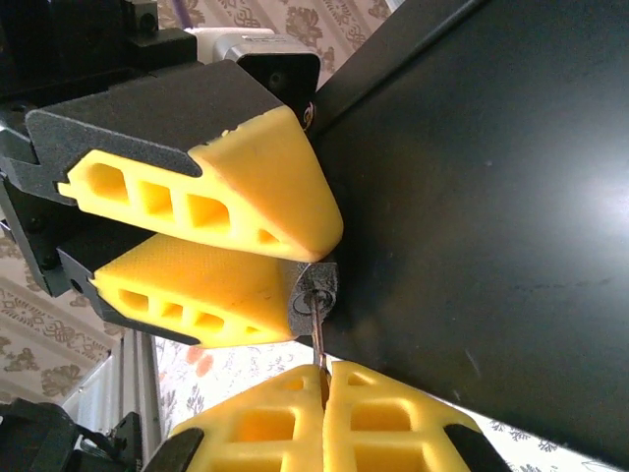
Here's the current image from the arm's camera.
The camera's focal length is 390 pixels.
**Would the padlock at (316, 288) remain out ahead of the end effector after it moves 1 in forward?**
Nope.

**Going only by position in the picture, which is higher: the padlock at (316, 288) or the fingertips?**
The padlock at (316, 288).

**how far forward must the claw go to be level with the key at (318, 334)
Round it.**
1 cm.

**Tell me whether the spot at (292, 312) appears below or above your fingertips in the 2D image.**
Above.

